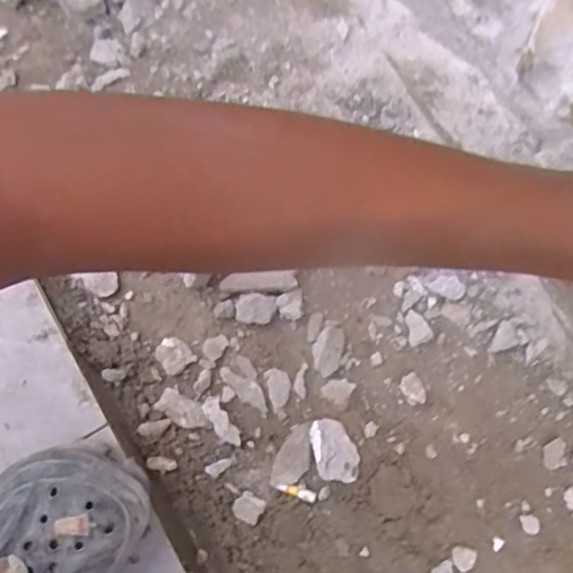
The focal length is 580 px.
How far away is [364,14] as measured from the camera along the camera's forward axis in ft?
1.677

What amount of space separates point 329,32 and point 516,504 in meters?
0.427

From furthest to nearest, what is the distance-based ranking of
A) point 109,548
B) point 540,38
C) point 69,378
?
point 69,378 > point 109,548 > point 540,38

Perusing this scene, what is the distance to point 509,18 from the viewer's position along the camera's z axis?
380 mm

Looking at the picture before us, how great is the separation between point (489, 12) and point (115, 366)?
38.8 cm

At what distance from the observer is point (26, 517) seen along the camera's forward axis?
15.66 inches

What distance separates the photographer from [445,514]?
1.479ft

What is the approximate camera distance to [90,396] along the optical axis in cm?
45.4

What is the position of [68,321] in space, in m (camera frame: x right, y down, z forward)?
(-0.179, 0.029, 0.476)

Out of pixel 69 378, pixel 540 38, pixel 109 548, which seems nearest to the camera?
pixel 540 38

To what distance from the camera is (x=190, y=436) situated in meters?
0.477

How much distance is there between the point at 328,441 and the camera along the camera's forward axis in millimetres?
454

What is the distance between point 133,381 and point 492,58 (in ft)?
1.228

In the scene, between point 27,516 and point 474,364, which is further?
point 474,364

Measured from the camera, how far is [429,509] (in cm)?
45.2

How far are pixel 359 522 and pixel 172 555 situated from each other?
0.146 m

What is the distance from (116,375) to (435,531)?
11.26 inches

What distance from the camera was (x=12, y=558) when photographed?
386 millimetres

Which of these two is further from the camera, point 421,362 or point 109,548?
point 421,362

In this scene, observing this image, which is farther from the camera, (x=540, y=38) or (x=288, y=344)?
(x=288, y=344)

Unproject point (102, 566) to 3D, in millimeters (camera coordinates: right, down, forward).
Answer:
(-126, 193, 395)

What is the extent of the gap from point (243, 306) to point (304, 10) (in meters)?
0.281

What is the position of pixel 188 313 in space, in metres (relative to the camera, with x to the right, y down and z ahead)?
(-0.085, 0.024, 0.501)
